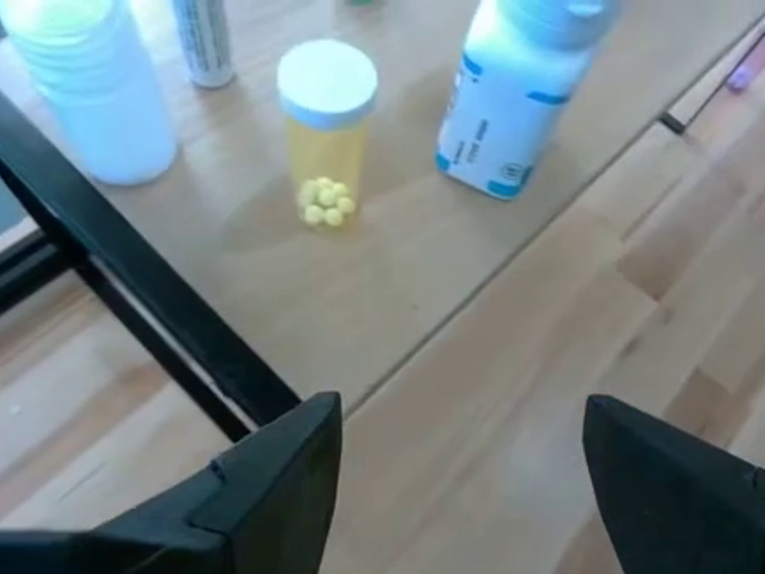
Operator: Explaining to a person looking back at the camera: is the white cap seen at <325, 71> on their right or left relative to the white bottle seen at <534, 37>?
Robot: right
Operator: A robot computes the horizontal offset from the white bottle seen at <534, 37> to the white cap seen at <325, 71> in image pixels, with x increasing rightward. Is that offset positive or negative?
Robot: negative
